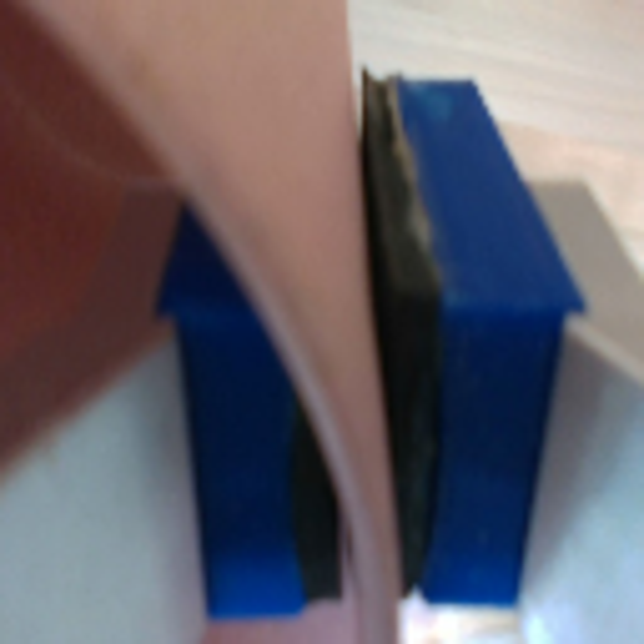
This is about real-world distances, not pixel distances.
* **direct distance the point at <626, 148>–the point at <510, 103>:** 8 centimetres
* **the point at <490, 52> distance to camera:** 38 centimetres
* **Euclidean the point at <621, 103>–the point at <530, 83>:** 6 centimetres
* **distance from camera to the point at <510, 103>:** 39 centimetres
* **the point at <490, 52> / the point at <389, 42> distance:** 6 centimetres
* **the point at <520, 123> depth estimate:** 39 centimetres
